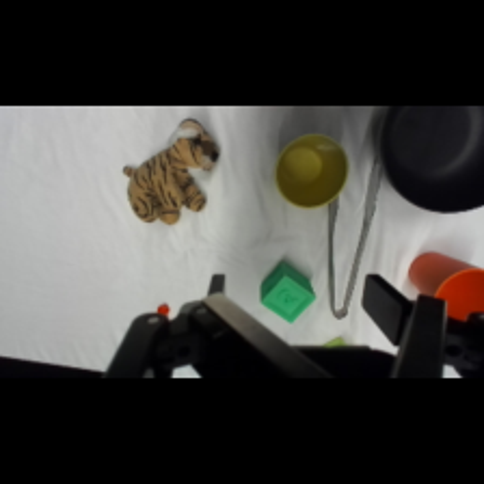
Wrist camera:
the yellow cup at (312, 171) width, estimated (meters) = 0.085
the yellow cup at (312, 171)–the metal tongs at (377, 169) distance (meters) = 0.088
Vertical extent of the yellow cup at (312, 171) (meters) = 0.038
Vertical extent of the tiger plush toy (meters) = 0.020
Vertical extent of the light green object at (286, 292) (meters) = 0.048
